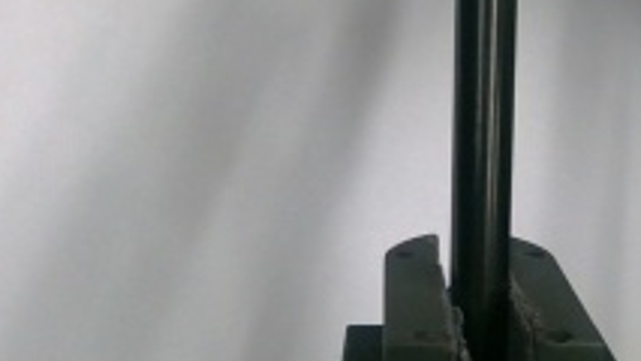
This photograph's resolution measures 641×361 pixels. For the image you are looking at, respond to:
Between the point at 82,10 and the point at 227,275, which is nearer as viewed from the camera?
the point at 227,275

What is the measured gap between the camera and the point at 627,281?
0.196 m

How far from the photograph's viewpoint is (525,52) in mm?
252

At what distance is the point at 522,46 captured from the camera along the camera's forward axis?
0.833 feet

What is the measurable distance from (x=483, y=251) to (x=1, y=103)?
20.2 centimetres

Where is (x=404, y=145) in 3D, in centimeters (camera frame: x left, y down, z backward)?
(-3.0, -1.2, -22.7)

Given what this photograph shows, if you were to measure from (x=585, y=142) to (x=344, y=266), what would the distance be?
10.0 centimetres

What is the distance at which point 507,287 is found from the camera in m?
0.088

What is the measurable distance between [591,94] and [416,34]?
0.071 meters

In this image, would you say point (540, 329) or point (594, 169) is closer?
point (540, 329)

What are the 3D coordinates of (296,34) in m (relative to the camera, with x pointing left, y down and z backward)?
(0.008, -0.054, -0.257)

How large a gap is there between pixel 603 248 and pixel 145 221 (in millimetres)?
146

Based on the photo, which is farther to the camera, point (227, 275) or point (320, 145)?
point (320, 145)

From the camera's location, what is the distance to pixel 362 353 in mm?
87

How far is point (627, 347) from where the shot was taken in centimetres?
18.4

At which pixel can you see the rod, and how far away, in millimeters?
(483,115), 87 millimeters

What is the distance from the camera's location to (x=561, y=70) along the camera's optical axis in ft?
0.810

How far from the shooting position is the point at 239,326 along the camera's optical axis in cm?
19.1
